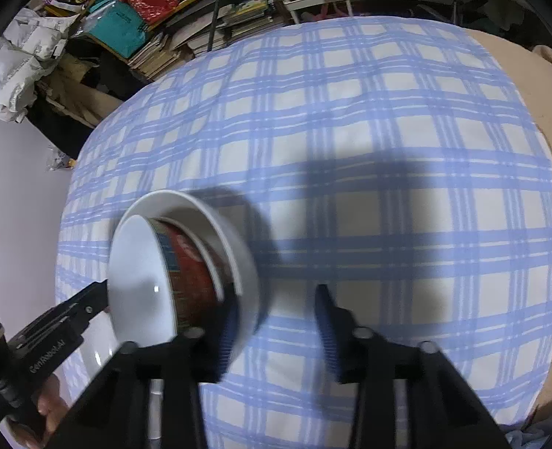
[request] Find the depth of the spot at pixel (211, 185). [centimeters]
[reply] 18.7cm
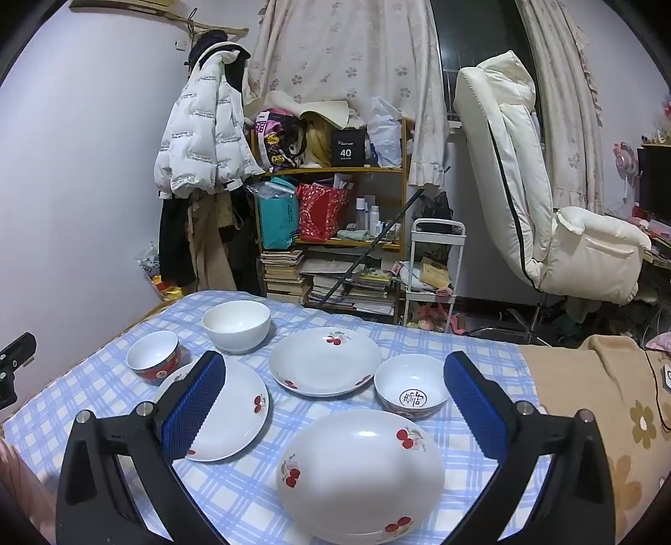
[request] Find the depth of the spot at pixel (376, 295). [centimeters]
[reply] 120.6cm
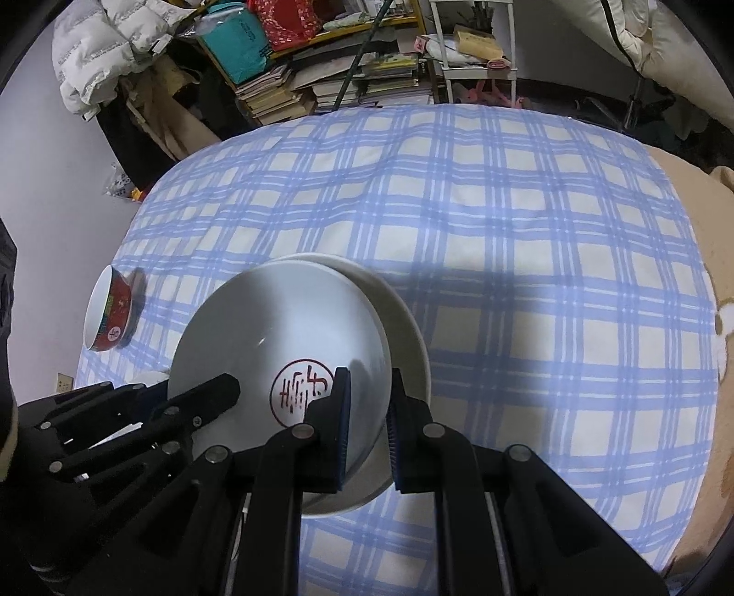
[request] Find the depth of the spot at pixel (220, 473). [centimeters]
[reply] 5.7cm
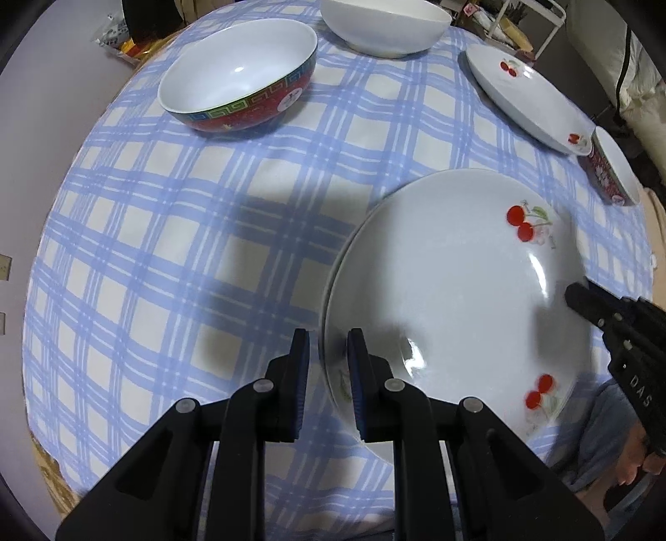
[request] Find the depth of the spot at pixel (289, 93). [centimeters]
[reply] 12.2cm
